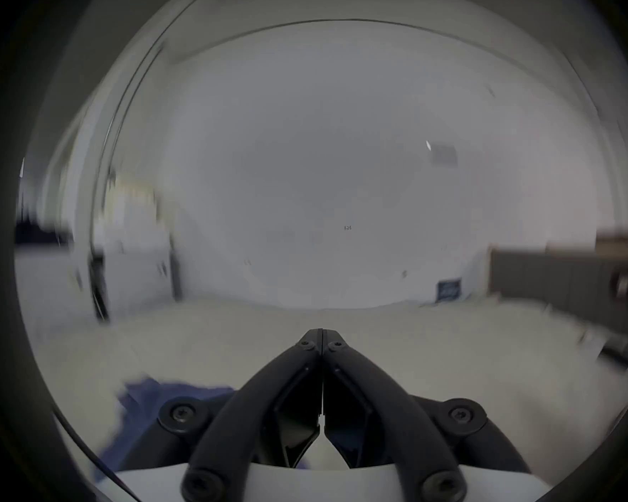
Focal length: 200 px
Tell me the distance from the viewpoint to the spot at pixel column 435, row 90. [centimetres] 105.1 centimetres.
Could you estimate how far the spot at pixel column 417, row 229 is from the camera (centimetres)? Approximately 111.6 centimetres.
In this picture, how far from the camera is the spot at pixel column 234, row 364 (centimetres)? I'd estimate 54.4 centimetres.
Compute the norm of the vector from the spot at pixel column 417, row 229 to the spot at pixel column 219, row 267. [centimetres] It comes to 131.8 centimetres.
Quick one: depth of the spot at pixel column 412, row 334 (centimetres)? 66.1 centimetres from the camera.
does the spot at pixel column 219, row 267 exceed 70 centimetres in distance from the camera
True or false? true
